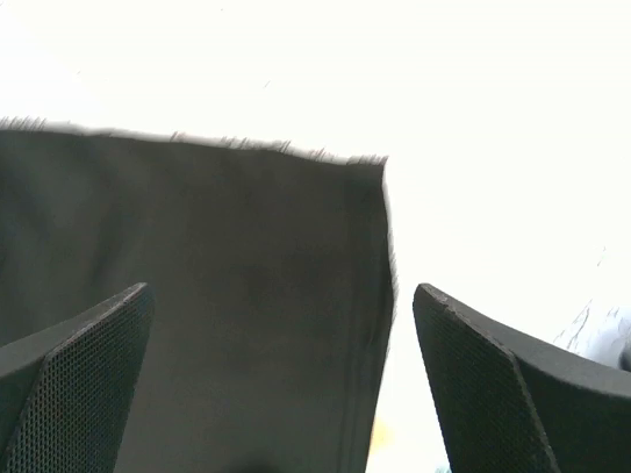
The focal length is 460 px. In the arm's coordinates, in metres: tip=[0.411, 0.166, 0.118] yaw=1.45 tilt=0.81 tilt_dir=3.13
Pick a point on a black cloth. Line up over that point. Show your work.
Black cloth: at (258, 248)
Spot straight below the gripper: (305, 257)
Gap right in the picture ≈ -0.026 m
Gap up in the picture ≈ 0.005 m
Picture right, in the arm's axes = (cos(yaw), sin(yaw)) = (cos(1.45), sin(1.45)) = (0.121, 0.993)
Picture up, in the arm's axes = (-sin(yaw), cos(yaw)) = (-0.993, 0.121)
Move = gap right × picture right + gap up × picture up = -0.026 × (0.121, 0.993) + 0.005 × (-0.993, 0.121) = (-0.008, -0.025) m
Target = tip + move = (0.411, 0.166) + (-0.008, -0.025) = (0.403, 0.141) m
Distance to move = √((-0.008)² + (-0.025)²) = 0.026 m
Lined up to begin with (within 0.02 m)? 0.026 ≥ 0.02, so no
